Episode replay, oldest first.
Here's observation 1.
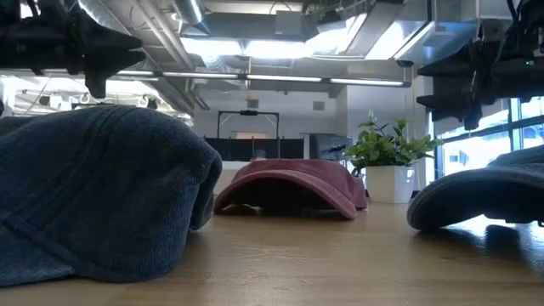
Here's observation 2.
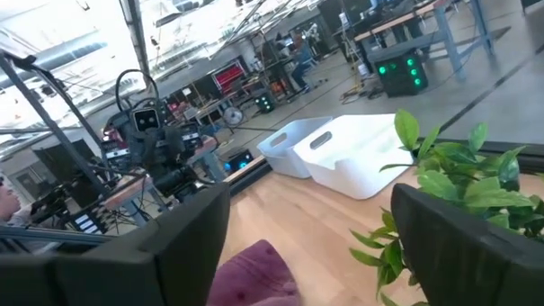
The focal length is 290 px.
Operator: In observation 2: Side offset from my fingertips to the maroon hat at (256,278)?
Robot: 4.8 centimetres to the left
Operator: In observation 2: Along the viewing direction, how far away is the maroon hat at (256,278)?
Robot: 36.6 centimetres
